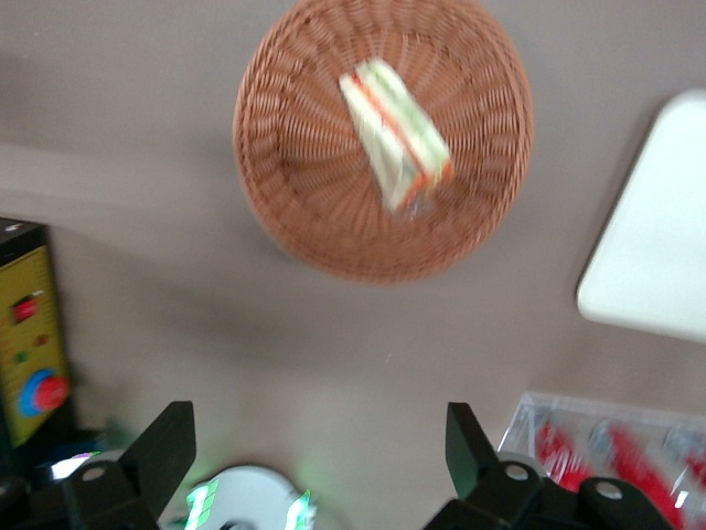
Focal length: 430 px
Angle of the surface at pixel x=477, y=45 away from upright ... 33 deg
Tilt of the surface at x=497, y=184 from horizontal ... 60 deg
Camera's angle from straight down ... 24 deg
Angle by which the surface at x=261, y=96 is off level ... 63 deg
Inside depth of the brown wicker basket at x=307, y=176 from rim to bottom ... 1.7 in
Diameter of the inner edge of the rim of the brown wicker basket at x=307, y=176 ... 10.9 in
